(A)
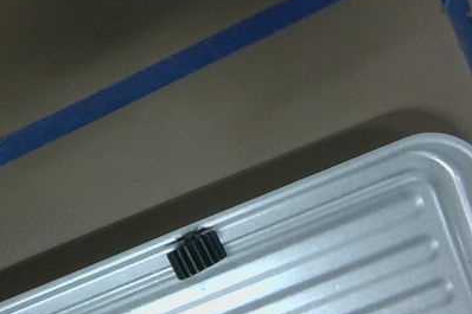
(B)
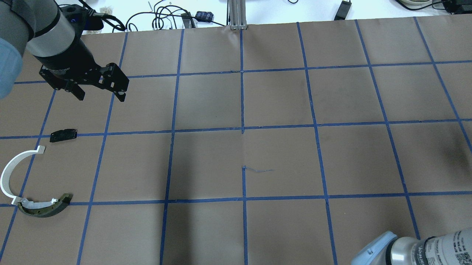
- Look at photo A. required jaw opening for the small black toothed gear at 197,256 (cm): 2.2
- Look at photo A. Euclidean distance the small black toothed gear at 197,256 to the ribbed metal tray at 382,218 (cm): 7.7
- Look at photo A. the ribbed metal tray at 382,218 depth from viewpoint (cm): 22.3
